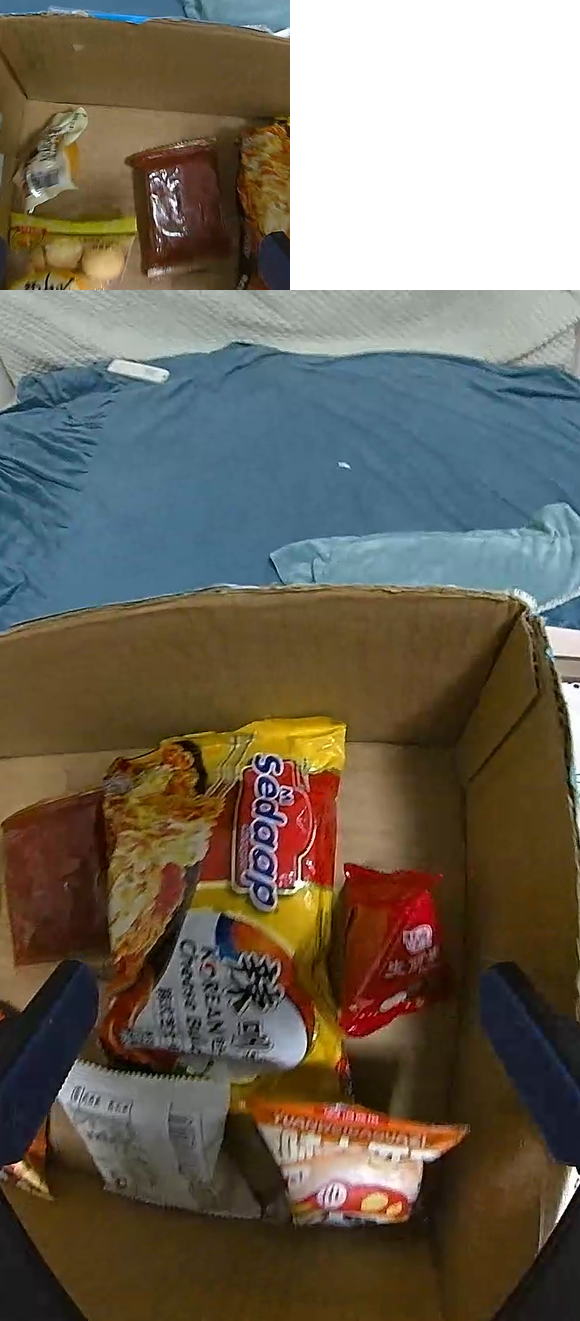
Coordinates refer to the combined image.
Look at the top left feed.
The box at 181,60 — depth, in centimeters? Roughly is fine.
17cm
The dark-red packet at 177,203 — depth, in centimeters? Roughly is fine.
22cm
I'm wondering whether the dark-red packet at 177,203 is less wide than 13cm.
yes
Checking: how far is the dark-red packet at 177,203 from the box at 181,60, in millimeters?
99mm
